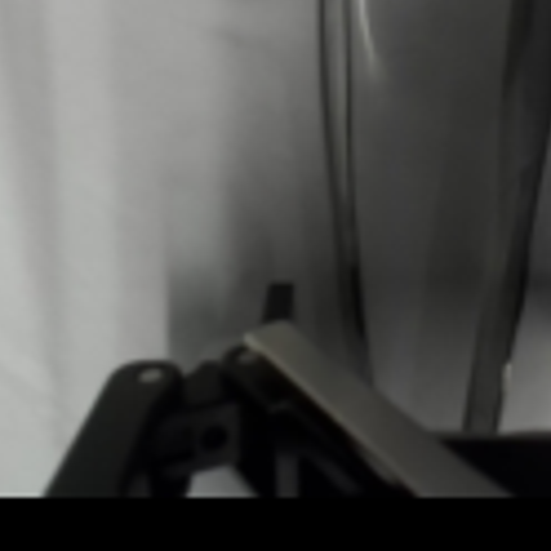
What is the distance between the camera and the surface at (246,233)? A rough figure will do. 6 inches
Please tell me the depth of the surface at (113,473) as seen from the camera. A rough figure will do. 3 inches
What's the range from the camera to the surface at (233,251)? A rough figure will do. 6 inches
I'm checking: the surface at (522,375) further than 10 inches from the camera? No
